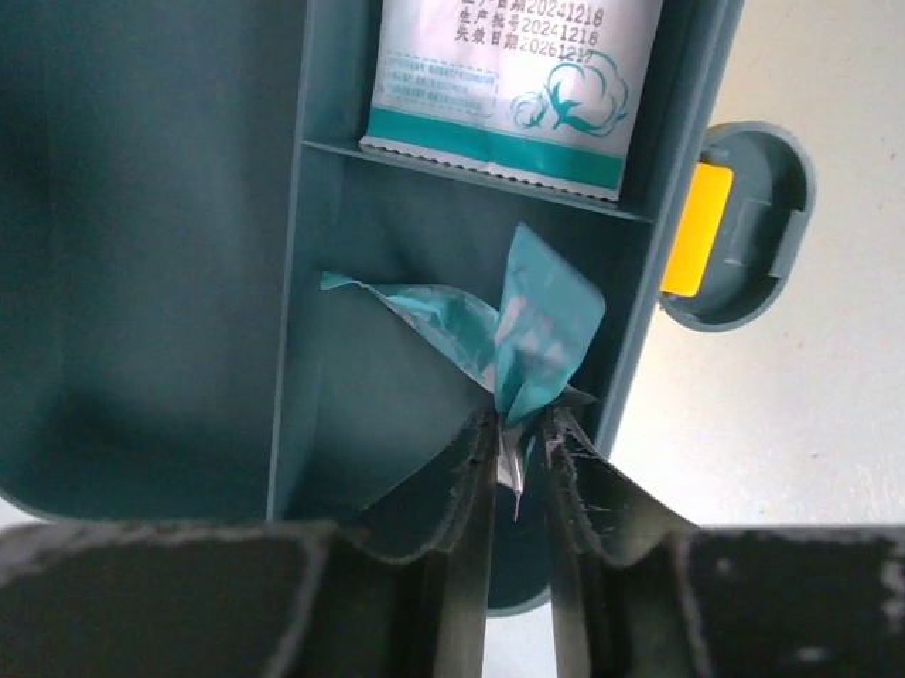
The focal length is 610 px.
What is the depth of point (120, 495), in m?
0.166
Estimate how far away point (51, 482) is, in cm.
16.1
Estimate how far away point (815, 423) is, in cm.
27.1
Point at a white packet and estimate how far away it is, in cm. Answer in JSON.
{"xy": [511, 76], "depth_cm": 13.0}
